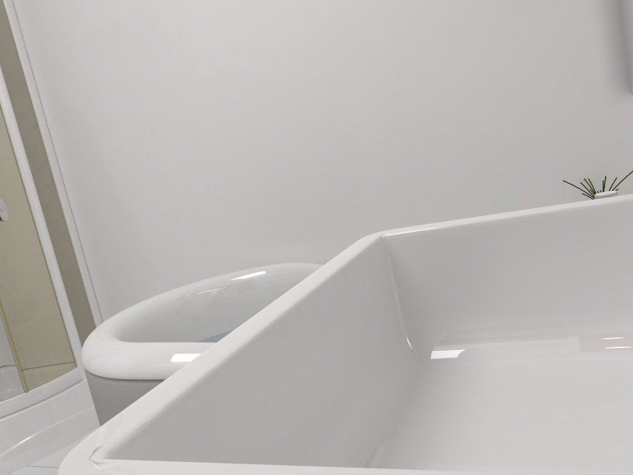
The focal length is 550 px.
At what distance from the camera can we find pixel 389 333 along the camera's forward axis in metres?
0.81

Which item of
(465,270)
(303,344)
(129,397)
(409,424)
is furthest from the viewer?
(129,397)

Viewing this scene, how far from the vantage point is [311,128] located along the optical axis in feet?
7.38

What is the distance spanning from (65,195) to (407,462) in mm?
2646

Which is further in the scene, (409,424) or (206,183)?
(206,183)

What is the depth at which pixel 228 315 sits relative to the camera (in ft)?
7.53

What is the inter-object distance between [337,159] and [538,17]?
87 centimetres

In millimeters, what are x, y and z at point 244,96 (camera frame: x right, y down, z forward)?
(-301, -591, 2329)

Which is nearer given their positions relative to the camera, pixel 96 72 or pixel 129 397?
pixel 129 397

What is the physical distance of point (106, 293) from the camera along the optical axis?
2868mm

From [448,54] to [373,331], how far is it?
4.98 feet

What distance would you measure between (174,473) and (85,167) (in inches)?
107

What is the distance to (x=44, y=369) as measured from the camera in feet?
8.35

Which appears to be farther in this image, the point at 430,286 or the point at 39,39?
the point at 39,39

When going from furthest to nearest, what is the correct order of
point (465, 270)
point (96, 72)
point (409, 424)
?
point (96, 72) > point (465, 270) > point (409, 424)

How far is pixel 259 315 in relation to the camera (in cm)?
54

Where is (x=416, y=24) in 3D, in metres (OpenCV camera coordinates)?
(0.36, -0.77, 2.01)

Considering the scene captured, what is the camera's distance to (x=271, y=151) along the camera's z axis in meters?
2.34

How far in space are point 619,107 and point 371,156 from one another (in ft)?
2.83

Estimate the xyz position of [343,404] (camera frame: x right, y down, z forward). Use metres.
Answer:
(0.03, 0.19, 0.62)

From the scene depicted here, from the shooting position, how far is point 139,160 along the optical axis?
2.60 metres

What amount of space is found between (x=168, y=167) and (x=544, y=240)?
6.80 feet

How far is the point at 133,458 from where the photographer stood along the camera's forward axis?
335mm
